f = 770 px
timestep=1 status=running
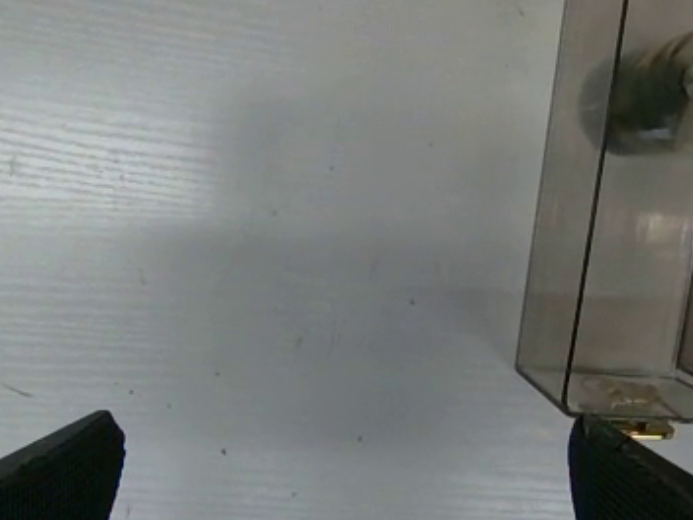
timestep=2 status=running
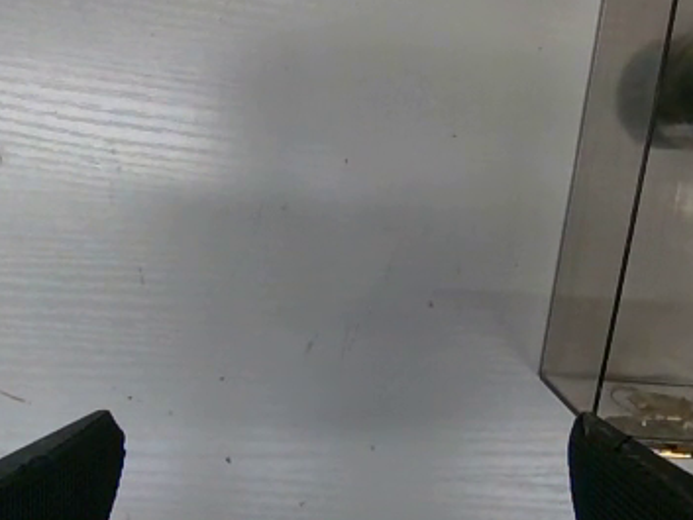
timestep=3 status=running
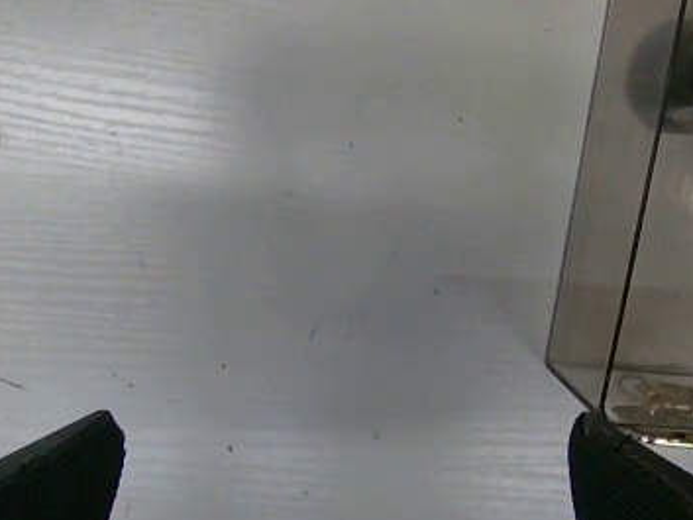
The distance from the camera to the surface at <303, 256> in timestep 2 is 298 mm.
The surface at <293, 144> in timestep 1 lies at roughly 316 mm from the camera.
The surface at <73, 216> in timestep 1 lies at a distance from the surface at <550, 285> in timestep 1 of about 201 mm.
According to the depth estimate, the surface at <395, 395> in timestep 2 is 312 mm from the camera.
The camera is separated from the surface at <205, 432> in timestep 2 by 304 mm.
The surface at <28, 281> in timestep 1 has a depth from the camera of 308 mm.
